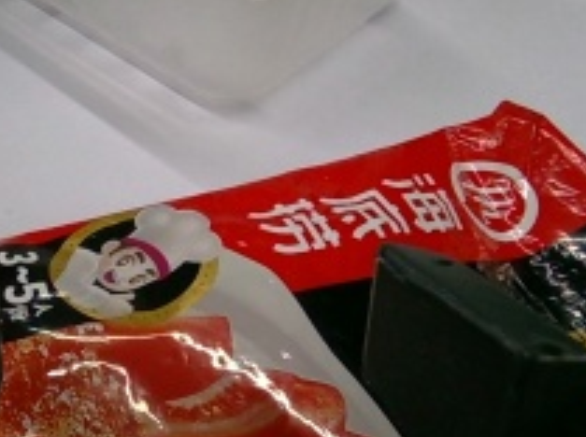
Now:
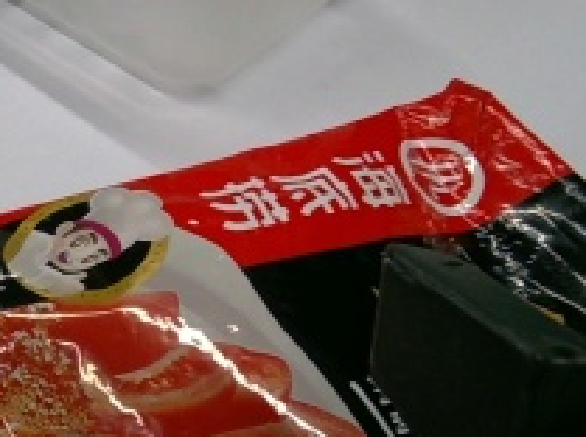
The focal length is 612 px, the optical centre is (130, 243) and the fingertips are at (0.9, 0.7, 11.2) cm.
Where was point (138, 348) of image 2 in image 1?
[189, 374]
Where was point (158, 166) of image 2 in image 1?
[201, 185]
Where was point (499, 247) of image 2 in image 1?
[554, 275]
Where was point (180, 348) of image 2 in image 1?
[231, 375]
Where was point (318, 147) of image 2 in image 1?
[367, 168]
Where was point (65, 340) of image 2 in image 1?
[114, 363]
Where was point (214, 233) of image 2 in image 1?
[264, 256]
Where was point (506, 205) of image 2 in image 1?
[561, 233]
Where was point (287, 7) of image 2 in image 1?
[331, 23]
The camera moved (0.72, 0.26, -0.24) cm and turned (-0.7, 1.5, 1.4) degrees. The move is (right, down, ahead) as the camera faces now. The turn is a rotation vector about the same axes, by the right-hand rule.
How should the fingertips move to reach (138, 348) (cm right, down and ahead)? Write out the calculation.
Match in image 1: (189, 374)
Lens distortion: small
With the camera's turn undone = (189, 374) rotated by (0.7, -1.5, -1.4) degrees = (176, 365)
Parallax in x = 176 - 138 = 38 px
Pixels from centre = 176 - 130 = 46 px
Depth = (focal length · move right - pixels from centre · move ahead) / parallax = (612 · 0.72 - 46 · (-0.24)) / 38 = (440.64 - (-11.04)) / 38 = 451.68 / 38 = 11.9 cm
Right of the camera = (x - centre x) · depth / focal length = (138 - 130) · 11.9 / 612 = 0.2 cm
Down from the camera = (y - centre y) · depth / focal length = (348 - 243) · 11.9 / 612 = 2.0 cm
Offset = (right, down, depth) - fingertips = (0.2, 2.0, 11.9) - (0.9, 0.7, 11.2) = (-0.7, 1.3, 0.7) cm
Is that point where the fingertips would close? maybe
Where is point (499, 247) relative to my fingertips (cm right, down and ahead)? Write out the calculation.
Match in image 1: (554, 275)
Lens distortion: small
With the camera's turn undone = (554, 275) rotated by (0.7, -1.5, -1.4) degrees = (531, 257)
Parallax in x = 531 - 499 = 32 px
Pixels from centre = 531 - 130 = 401 px
Depth = (focal length · move right - pixels from centre · move ahead) / parallax = (612 · 0.72 - 401 · (-0.24)) / 32 = (440.64 - (-96.24)) / 32 = 536.88 / 32 = 16.8 cm
Right of the camera = (x - centre x) · depth / focal length = (499 - 130) · 16.8 / 612 = 10.1 cm
Down from the camera = (y - centre y) · depth / focal length = (247 - 243) · 16.8 / 612 = 0.1 cm
Offset = (right, down, depth) - fingertips = (10.1, 0.1, 16.8) - (0.9, 0.7, 11.2) = (9.2, -0.6, 5.6) cm
Is that point where the fingertips would close? no
